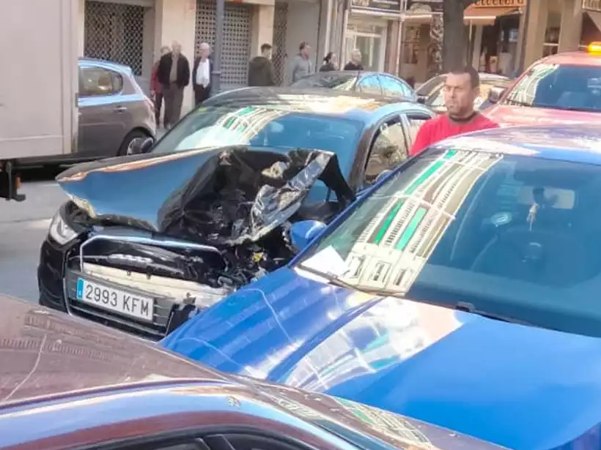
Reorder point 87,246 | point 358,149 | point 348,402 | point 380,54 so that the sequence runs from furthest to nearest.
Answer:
point 380,54 > point 358,149 > point 87,246 > point 348,402

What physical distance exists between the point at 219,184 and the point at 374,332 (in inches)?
99.9

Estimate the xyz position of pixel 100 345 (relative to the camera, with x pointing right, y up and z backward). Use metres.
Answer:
(-0.37, -0.22, -1.80)

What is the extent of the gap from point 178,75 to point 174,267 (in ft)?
47.0

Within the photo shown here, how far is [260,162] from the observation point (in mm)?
5816

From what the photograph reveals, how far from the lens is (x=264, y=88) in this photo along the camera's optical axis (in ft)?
24.4

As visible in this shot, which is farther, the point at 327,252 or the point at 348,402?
the point at 327,252

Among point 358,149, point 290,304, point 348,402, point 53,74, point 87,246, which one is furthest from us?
point 53,74

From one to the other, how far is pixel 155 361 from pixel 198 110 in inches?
214

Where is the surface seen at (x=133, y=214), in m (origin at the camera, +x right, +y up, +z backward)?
(-0.89, 0.06, -5.19)

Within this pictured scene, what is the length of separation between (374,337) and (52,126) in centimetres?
549

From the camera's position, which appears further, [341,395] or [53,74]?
[53,74]

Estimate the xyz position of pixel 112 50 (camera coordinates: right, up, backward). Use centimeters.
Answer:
(-409, 382, -2109)

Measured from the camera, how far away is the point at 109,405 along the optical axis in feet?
4.75

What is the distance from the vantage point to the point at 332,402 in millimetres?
2584

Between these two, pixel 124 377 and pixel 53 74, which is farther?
pixel 53 74

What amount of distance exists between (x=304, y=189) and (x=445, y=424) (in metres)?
2.68

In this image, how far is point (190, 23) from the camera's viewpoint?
21.7 meters

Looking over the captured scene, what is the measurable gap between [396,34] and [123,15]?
12.1 metres

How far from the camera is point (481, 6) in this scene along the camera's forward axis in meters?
35.0

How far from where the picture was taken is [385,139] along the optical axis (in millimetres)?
6618

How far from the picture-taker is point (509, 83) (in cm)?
1852

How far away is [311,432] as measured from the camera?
5.80ft
